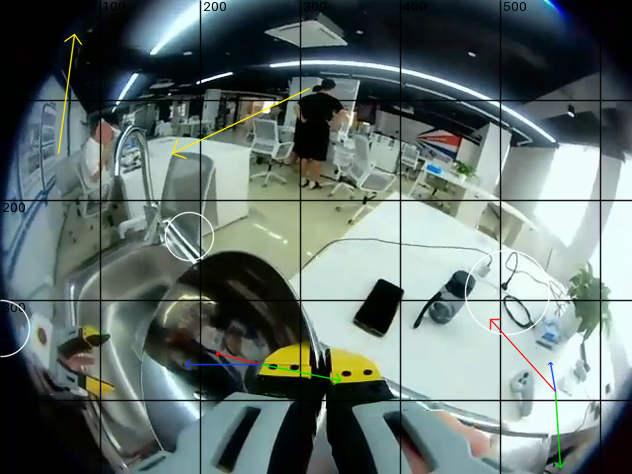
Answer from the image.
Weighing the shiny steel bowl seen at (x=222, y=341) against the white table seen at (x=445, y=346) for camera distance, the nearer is the shiny steel bowl.
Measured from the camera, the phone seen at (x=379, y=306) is 17.4 inches away.
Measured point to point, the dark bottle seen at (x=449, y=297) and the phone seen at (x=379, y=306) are 6.4 inches apart.
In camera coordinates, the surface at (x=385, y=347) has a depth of 14.3 inches.
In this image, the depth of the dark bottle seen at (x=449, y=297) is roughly 15.4 inches.
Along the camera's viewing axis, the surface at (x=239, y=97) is 170.7 inches out.
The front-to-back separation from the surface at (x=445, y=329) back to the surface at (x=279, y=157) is 91.8 inches.
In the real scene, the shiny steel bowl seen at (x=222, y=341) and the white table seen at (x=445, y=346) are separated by 17.4 inches, point to point.
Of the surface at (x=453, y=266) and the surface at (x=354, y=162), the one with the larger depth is the surface at (x=354, y=162).
